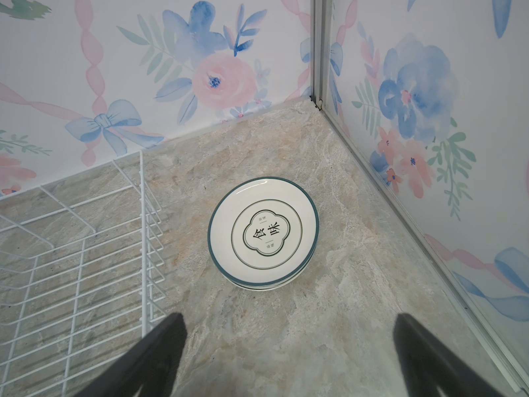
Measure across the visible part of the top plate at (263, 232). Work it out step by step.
True size ~ 17.7 cm
Edges: (217, 266), (310, 197)
Apparent size = sqrt((310 - 217)**2 + (266 - 197)**2) = 116 px
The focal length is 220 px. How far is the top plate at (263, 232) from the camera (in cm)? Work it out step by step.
Distance from the camera = focal length * true size / apparent size = 220 * 17.7 / 116 = 33.6 cm
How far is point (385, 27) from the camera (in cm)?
34.1
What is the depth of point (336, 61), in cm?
50.9
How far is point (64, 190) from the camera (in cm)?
49.1
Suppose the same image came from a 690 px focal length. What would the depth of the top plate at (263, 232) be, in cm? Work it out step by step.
Distance from the camera = focal length * true size / apparent size = 690 * 17.7 / 116 = 105.3 cm
